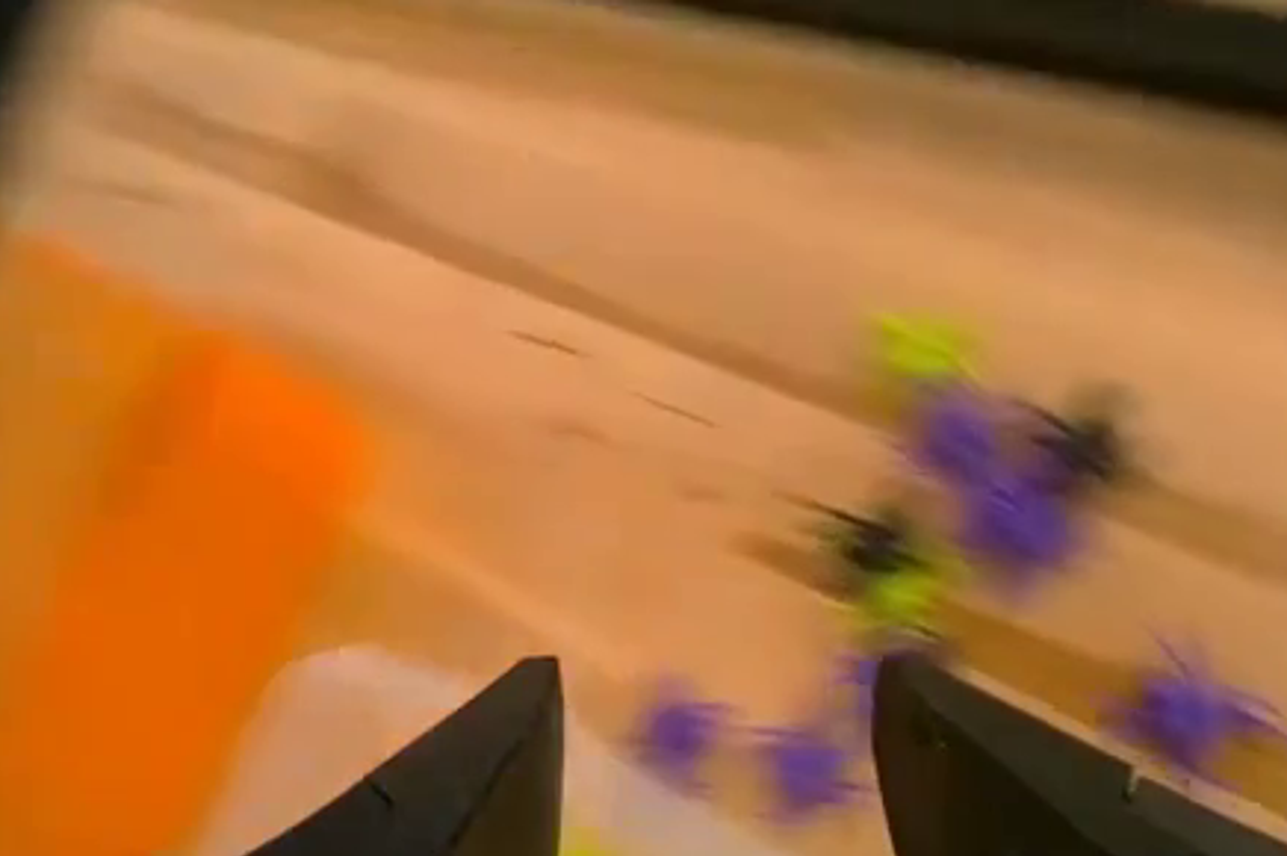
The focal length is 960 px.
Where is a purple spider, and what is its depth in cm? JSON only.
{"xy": [1185, 712], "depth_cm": 20.4}
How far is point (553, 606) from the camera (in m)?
0.272
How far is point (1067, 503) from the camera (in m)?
0.220
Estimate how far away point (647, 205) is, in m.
0.281
